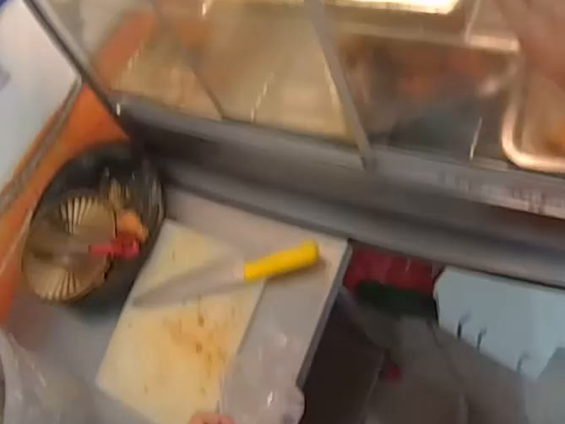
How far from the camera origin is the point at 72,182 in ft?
3.57

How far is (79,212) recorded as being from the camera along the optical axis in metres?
1.04

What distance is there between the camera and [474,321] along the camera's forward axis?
3.906 feet

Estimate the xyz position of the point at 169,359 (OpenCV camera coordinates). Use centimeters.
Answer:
(-20.3, 25.1, 85.5)

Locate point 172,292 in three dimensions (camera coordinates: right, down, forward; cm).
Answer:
(-19.9, 14.4, 90.7)

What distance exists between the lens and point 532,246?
904 mm

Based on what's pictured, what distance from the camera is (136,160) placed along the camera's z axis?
1017mm

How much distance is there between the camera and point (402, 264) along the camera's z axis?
4.730ft

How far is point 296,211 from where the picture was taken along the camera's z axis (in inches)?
36.53

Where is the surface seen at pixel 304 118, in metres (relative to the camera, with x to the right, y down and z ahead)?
(0.033, -0.142, 0.788)

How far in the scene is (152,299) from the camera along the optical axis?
0.92m

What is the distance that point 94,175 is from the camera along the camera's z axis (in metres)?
1.06
